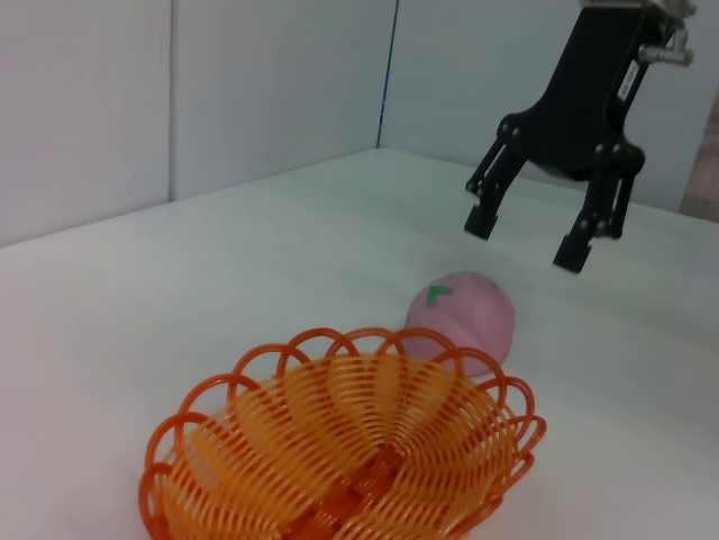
1. Which is more close to camera, pixel (437, 488) or pixel (609, 345)? Answer in a sentence.
When pixel (437, 488) and pixel (609, 345) are compared by distance to the camera, the closer is pixel (437, 488).
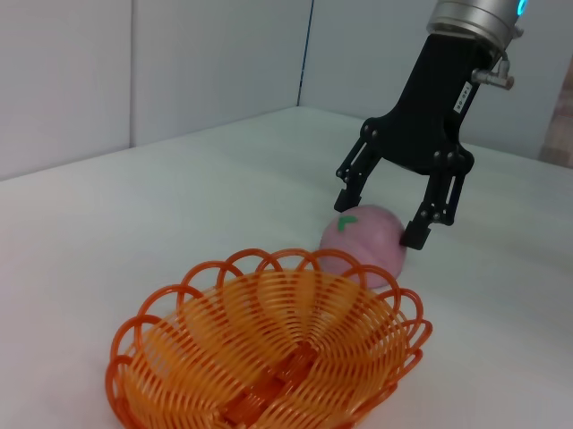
2. Which is more close to camera, pixel (458, 105) or pixel (27, 170)? Answer in a sentence.
When pixel (458, 105) and pixel (27, 170) are compared by distance to the camera, the closer is pixel (458, 105).
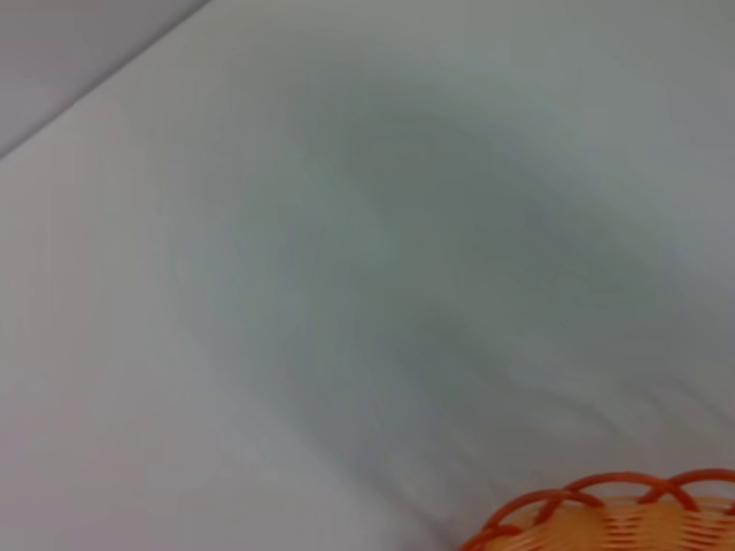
3. Which is more close to camera, pixel (124, 98) or pixel (108, 339)? Answer in a sentence.
When pixel (124, 98) and pixel (108, 339) are compared by distance to the camera, the closer is pixel (108, 339).
